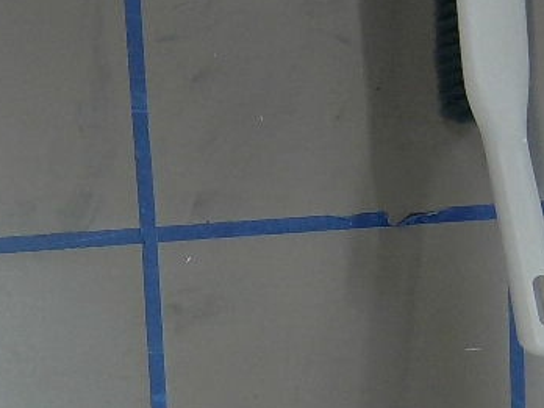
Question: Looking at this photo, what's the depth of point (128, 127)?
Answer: 43.8 centimeters.

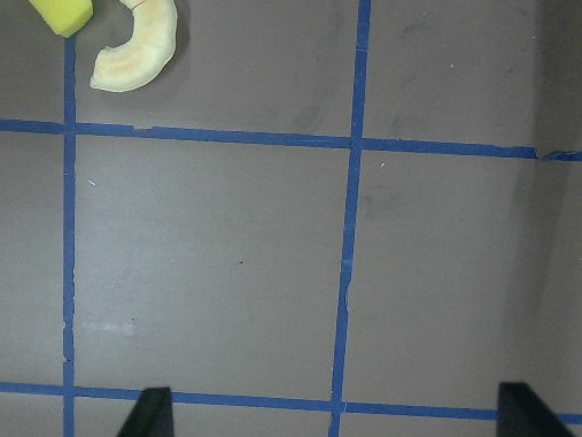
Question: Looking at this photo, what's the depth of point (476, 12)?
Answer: 43.0 centimeters.

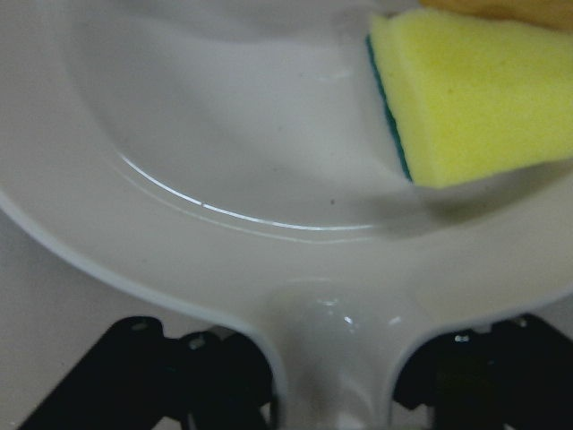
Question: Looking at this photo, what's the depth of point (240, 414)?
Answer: 8.4 centimeters.

